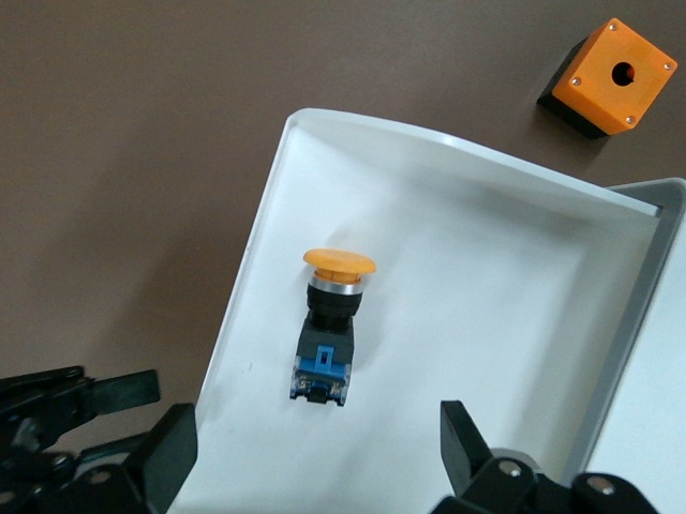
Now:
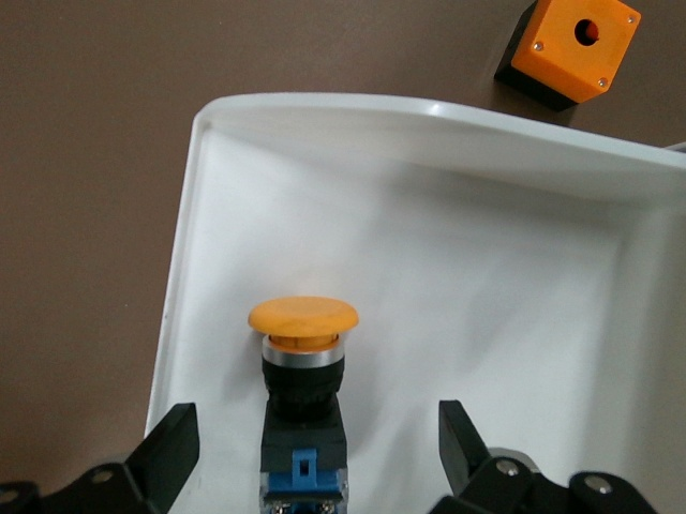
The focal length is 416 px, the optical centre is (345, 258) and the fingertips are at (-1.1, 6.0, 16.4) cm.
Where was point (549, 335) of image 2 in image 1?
[516, 311]
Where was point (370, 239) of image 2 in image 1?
[394, 217]
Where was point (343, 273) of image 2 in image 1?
[371, 239]
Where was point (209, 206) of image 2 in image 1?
[287, 178]
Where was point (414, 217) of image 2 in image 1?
[429, 208]
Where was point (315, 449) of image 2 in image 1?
[333, 347]
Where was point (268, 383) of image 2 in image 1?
[309, 300]
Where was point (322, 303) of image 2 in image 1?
[353, 255]
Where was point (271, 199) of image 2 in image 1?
[330, 180]
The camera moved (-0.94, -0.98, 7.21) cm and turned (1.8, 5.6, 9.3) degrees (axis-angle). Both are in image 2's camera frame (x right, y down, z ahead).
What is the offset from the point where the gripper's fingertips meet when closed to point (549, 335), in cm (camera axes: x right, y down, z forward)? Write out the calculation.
In image 1: (516, 311)
Lens distortion: small
Corrected for the turn = (516, 311) rotated by (-1.8, -5.6, -9.3) degrees = (478, 298)
Parallax in x = 478 - 549 = -71 px
Pixels from centre = 478 - 345 = 133 px
Depth = (focal length * move right - pixels from centre * move ahead) / parallax = (416 * (-0.94) - 133 * 7.21) / (-71) = (-391.04 - 958.93) / (-71) = -1349.97 / (-71) = 19.0 cm
Right of the camera = (x - centre x) * depth / focal length = (549 - 345) * 19.0 / 416 = 9.3 cm
Down from the camera = (y - centre y) * depth / focal length = (335 - 258) * 19.0 / 416 = 3.5 cm
Offset = (right, down, depth) - fingertips = (9.3, 3.5, 19.0) - (-1.1, 6.0, 16.4) = (10.4, -2.5, 2.6) cm
Between the fingers? no
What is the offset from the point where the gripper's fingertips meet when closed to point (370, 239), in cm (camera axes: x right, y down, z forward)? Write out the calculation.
In image 1: (394, 217)
Lens distortion: small
Corrected for the turn = (394, 217) rotated by (-1.8, -5.6, -9.3) degrees = (347, 226)
Parallax in x = 347 - 370 = -23 px
Pixels from centre = 347 - 345 = 2 px
Depth = (focal length * move right - pixels from centre * move ahead) / parallax = (416 * (-0.94) - 2 * 7.21) / (-23) = (-391.04 - 14.42) / (-23) = -405.46 / (-23) = 17.6 cm
Right of the camera = (x - centre x) * depth / focal length = (370 - 345) * 17.6 / 416 = 1.1 cm
Down from the camera = (y - centre y) * depth / focal length = (239 - 258) * 17.6 / 416 = -0.8 cm
Offset = (right, down, depth) - fingertips = (1.1, -0.8, 17.6) - (-1.1, 6.0, 16.4) = (2.2, -6.8, 1.2) cm
Between the fingers? no
